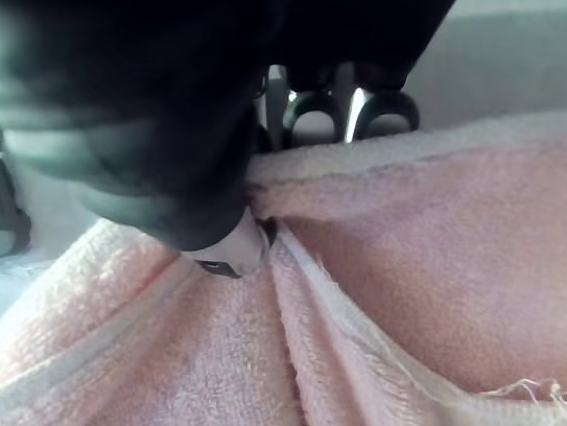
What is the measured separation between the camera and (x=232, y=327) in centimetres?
10.5

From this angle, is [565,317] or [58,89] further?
[565,317]

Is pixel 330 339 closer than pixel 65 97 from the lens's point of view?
No

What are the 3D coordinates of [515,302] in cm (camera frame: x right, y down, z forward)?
(8.3, 3.2, 11.8)

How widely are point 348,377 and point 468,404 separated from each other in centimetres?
4.3

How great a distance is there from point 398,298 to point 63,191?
0.131 metres

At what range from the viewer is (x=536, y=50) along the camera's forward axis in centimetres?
12.9

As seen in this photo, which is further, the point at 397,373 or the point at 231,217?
the point at 397,373

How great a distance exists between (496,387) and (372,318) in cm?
5.1

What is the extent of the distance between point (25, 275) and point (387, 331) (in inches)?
5.57

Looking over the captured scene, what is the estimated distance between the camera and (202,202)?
0.064 metres

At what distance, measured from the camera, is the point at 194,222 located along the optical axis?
6.7 centimetres

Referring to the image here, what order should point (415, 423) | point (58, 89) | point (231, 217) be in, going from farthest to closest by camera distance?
point (415, 423), point (231, 217), point (58, 89)

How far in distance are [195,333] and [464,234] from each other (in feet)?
0.328

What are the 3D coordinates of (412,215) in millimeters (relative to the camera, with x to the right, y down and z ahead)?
(44, 1, 113)

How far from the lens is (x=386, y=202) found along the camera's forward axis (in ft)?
0.359

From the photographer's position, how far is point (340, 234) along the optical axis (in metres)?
0.112

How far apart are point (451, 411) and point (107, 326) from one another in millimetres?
120

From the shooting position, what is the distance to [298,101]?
0.101 m

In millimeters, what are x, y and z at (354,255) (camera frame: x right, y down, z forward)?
(25, 15, 114)

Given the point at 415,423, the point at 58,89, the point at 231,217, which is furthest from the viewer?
the point at 415,423

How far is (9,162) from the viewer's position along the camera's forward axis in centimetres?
11.4

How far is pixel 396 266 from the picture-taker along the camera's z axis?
0.375 ft
